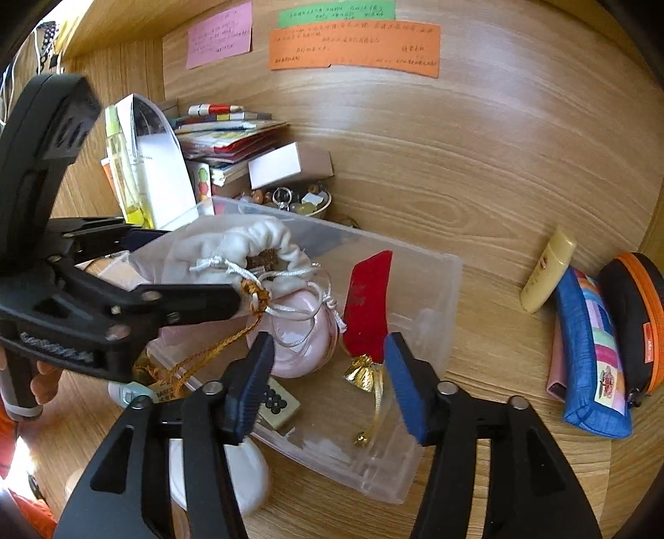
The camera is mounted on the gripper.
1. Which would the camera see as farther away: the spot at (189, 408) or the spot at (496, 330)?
spot at (496, 330)
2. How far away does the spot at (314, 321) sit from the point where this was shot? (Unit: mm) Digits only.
148
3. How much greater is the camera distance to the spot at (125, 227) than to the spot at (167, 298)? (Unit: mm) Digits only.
44
